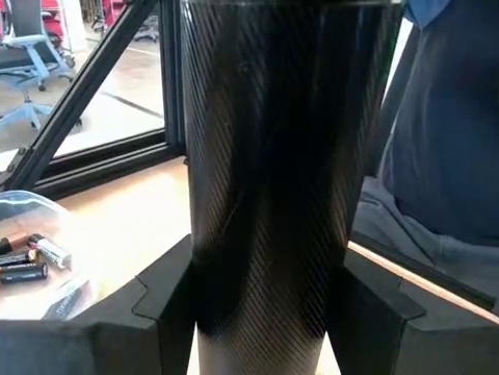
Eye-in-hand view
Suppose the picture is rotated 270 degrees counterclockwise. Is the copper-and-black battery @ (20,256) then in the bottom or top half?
Top
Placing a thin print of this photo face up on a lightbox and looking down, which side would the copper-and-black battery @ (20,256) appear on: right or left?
Left
